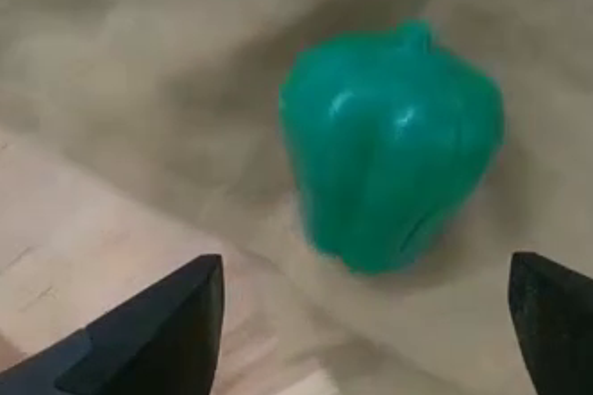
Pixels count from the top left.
Can you tell me the distance from the gripper's fingers to the green toy vegetable at (388, 106)? Report lengths in cm. Return JSON.

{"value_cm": 3.3}

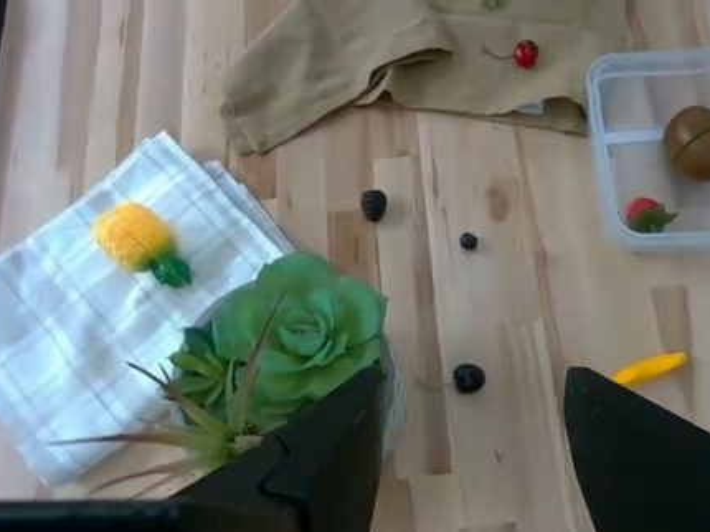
Can you tell me the distance from the gripper's fingers to the dark round berry at (468, 374)? Report lengths in cm. Return JSON.

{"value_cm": 31.3}

